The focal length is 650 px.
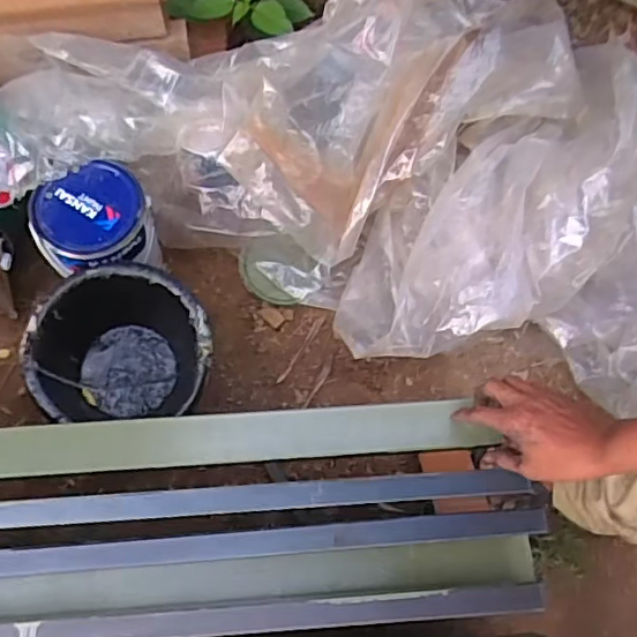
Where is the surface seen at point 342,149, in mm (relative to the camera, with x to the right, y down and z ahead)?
(34, -250, 965)

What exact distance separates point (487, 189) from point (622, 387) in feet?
1.333

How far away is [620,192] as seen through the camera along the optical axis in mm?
938

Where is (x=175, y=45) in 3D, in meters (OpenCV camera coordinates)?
(-0.229, -0.437, 1.040)

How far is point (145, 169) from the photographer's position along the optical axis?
1098 mm

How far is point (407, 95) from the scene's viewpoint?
1.004 m

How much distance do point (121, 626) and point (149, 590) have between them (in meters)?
0.085

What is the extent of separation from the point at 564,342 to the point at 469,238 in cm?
23.9

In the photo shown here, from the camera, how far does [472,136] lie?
109.9 centimetres

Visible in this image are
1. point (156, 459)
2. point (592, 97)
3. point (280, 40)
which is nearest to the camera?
point (156, 459)

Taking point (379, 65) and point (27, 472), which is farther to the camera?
point (379, 65)

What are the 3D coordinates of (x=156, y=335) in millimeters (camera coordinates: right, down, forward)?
(-266, 28, 1055)

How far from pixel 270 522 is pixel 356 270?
52.8 centimetres

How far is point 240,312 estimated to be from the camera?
111.3 cm

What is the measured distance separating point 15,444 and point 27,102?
0.539 meters

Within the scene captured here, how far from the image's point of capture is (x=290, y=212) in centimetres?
104.2

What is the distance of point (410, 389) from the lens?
109.2 centimetres

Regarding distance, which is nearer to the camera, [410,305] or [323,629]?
[323,629]

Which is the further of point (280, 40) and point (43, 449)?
point (280, 40)

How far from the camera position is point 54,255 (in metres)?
0.929

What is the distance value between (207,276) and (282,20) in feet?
1.444

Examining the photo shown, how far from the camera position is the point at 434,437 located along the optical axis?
2.546ft

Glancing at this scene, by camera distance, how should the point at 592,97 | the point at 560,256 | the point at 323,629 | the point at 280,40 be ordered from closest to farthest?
the point at 323,629, the point at 560,256, the point at 280,40, the point at 592,97
